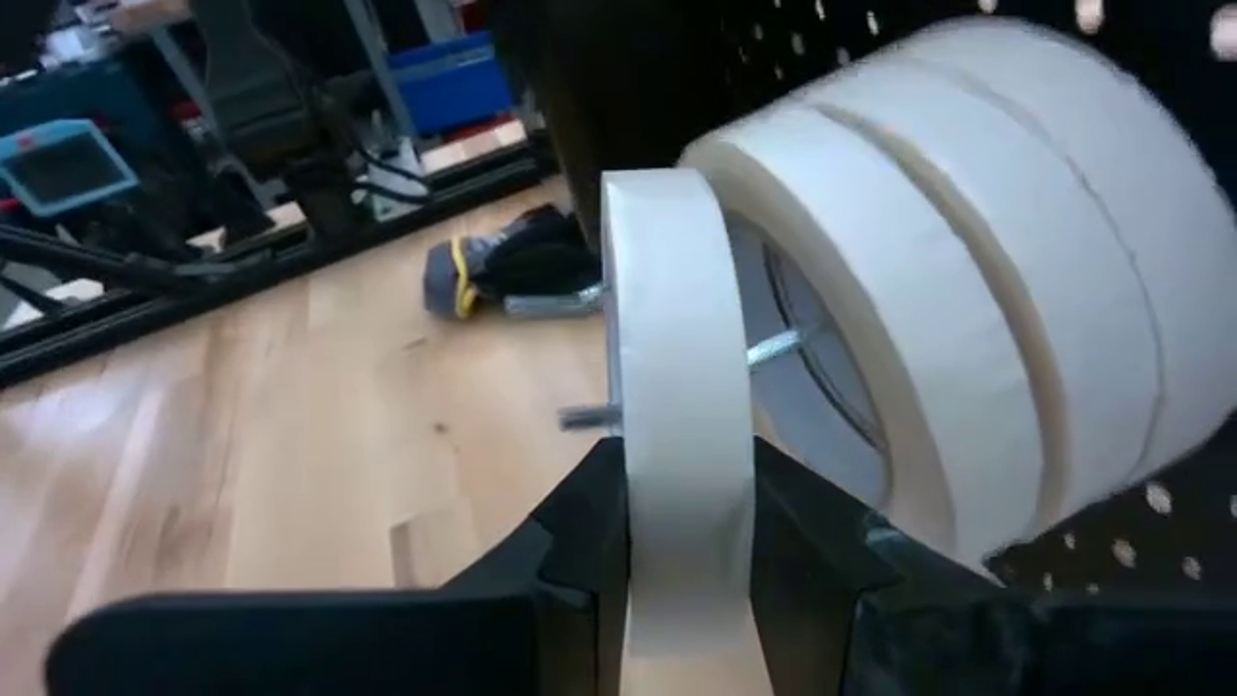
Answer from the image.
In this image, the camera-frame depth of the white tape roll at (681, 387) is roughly 8.8 cm.
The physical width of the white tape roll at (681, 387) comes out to 1.8 cm.
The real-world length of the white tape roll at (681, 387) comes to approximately 8.2 cm.
